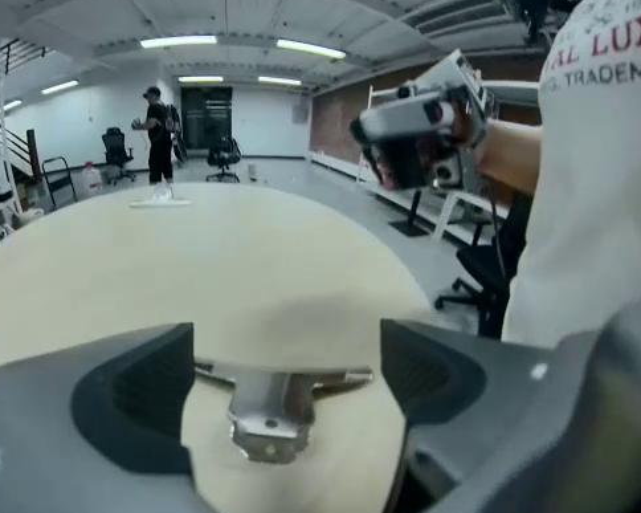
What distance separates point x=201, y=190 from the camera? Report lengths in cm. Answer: 56.8 cm
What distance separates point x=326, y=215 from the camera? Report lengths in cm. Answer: 51.6 cm
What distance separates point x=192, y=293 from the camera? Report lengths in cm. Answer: 22.6 cm
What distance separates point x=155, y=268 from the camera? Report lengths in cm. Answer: 24.3 cm
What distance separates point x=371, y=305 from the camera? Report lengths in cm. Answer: 26.5 cm
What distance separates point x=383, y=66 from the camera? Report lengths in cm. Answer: 290.9 cm
